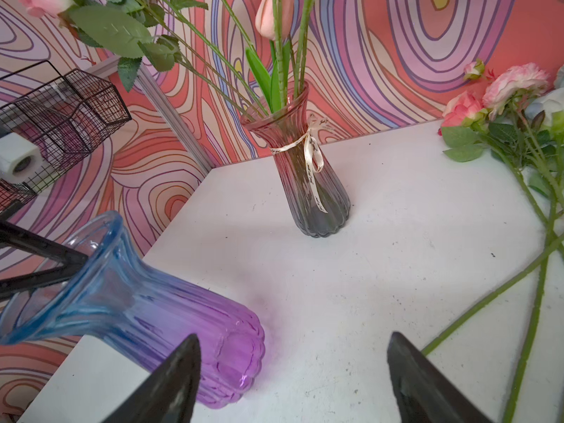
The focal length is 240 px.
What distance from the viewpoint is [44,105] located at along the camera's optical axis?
533mm

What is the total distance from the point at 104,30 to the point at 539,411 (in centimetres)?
51.7

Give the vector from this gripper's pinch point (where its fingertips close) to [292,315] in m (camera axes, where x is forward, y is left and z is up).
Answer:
(0.243, -0.013, -0.089)

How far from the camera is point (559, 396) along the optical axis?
183mm

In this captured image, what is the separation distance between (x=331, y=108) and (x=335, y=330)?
19.22 inches

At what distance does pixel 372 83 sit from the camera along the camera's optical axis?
1.710 ft

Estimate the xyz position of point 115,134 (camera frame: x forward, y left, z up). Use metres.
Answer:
(0.668, 0.457, 0.198)

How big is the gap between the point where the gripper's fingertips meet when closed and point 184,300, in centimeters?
15.8

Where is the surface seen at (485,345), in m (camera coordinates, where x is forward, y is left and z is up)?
(0.222, -0.198, -0.122)

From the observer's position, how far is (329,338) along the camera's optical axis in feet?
0.963

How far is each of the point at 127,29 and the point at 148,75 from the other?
1.812 ft

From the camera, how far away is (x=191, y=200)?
0.764 m

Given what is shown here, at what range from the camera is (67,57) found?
1.935 feet

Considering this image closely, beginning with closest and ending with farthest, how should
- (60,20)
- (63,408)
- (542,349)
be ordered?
1. (542,349)
2. (60,20)
3. (63,408)

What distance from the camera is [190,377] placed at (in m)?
0.085

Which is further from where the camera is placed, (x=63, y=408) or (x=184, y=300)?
(x=63, y=408)

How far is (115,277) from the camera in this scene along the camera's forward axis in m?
0.177

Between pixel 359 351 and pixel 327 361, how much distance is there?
0.039 metres

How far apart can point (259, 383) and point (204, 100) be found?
2.298 feet

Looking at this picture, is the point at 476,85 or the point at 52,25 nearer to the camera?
the point at 476,85

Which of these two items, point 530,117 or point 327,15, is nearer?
point 530,117

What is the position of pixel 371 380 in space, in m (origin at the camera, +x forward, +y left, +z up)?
(0.246, -0.095, -0.167)

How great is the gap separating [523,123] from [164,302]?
1.688ft

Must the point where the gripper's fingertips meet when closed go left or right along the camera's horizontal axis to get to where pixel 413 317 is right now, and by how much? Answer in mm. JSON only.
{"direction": "right", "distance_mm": 149}

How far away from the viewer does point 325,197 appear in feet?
1.163

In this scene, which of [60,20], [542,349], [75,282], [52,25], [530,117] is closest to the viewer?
[75,282]

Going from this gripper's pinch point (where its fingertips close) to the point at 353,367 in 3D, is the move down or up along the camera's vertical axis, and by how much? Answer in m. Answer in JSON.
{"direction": "down", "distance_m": 0.113}
